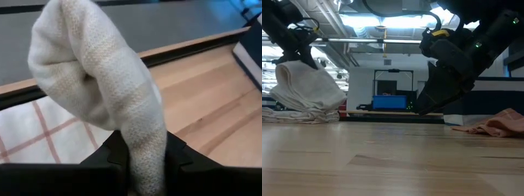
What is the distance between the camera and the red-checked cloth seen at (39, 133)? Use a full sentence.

The estimated depth of the red-checked cloth seen at (39, 133) from the camera is 23.9 cm.

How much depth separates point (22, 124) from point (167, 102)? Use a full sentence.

With point (22, 124) set to zero depth, point (167, 102) sits at 13.1 cm.

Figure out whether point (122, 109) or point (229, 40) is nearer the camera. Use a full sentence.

Of point (229, 40) and point (122, 109), the camera is closer to point (122, 109).

